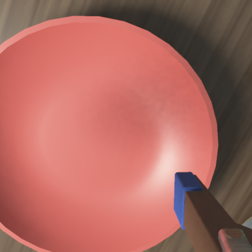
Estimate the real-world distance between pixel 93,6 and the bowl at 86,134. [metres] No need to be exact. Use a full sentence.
The distance of pixel 93,6 from the bowl at 86,134 is about 0.08 metres.
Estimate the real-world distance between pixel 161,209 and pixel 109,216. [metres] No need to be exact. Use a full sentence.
The distance of pixel 161,209 from pixel 109,216 is about 0.03 metres.
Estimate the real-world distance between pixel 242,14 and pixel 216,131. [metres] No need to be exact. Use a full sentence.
The distance of pixel 242,14 from pixel 216,131 is about 0.07 metres.
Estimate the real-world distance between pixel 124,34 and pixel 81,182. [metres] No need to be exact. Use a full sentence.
The distance of pixel 124,34 from pixel 81,182 is about 0.10 metres.
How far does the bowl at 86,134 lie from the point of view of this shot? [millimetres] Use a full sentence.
The distance between the lens and the bowl at 86,134 is 197 millimetres.
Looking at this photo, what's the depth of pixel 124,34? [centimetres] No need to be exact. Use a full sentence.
In this image, the depth of pixel 124,34 is roughly 16 centimetres.
